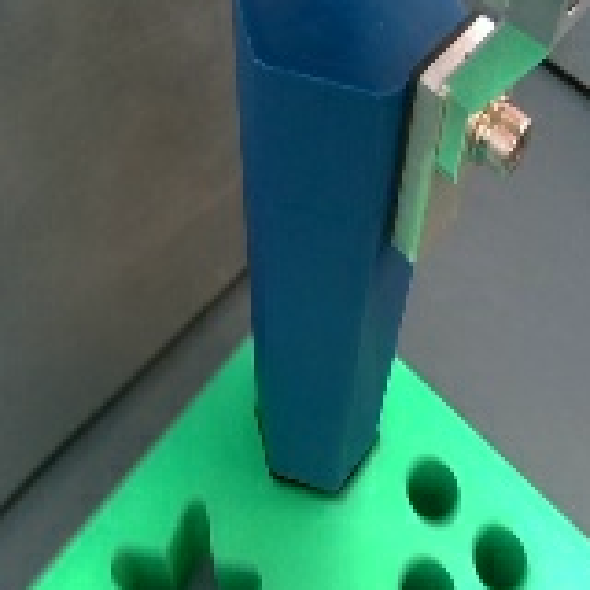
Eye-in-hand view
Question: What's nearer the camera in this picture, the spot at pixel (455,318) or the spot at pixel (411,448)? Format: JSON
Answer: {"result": "spot at pixel (411,448)"}

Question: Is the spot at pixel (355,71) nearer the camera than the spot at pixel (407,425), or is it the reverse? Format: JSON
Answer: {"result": "spot at pixel (355,71)"}

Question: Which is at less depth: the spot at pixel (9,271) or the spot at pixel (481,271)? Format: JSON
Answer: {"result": "spot at pixel (9,271)"}

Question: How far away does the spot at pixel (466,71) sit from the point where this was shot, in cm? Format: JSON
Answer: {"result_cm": 10.5}

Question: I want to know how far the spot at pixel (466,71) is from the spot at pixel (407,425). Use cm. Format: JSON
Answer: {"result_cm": 16.3}

